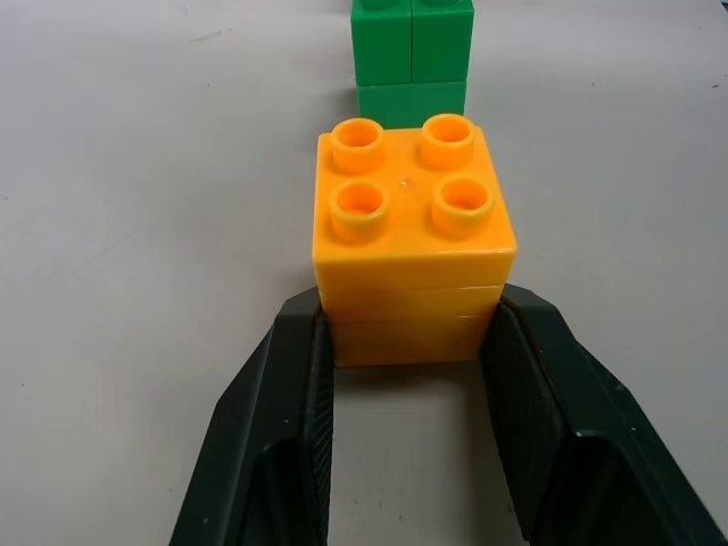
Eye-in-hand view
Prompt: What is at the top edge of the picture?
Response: It is a stack of green toy building blocks.

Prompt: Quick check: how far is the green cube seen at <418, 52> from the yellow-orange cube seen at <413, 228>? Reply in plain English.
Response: Straight line: 68 millimeters.

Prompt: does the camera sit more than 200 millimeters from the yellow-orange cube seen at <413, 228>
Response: no

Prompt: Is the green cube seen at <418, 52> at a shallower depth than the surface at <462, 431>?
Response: no

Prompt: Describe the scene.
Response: Two black gripper fingers are positioned on either side of an orange toy block with four round studs on top. Green toy blocks stand behind it, and the surface below is plain and light grey.

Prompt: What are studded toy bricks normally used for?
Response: Building things in play

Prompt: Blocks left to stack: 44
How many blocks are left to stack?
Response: 44 blocks

